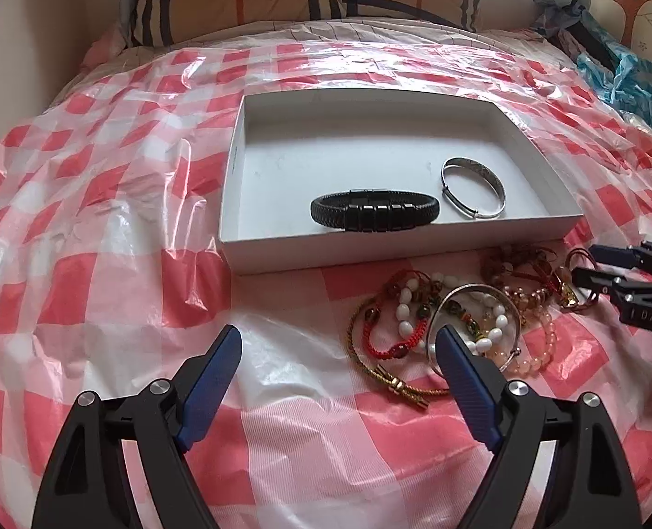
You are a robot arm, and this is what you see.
Operator: Please report the distance between the lens and point (302, 23).
A. 1268 millimeters
B. 570 millimeters
C. 850 millimeters
Robot: B
Operator: I want to know how far point (95, 241) is from point (98, 303).
A. 80 millimeters
B. 55 millimeters
Robot: B
Operator: Depth-wise, which is further back, point (113, 122) or point (464, 292)?
A. point (464, 292)
B. point (113, 122)
Robot: B
Operator: Point (98, 303) — depth?
A. 146 millimeters
B. 237 millimeters
Robot: A
Operator: How far does point (280, 45) lie from the point of view of this shot?
A. 58 millimeters
B. 117 millimeters
C. 239 millimeters
D. 487 millimeters
Robot: D
Operator: Point (143, 194) — depth?
A. 198 millimeters
B. 118 millimeters
Robot: A
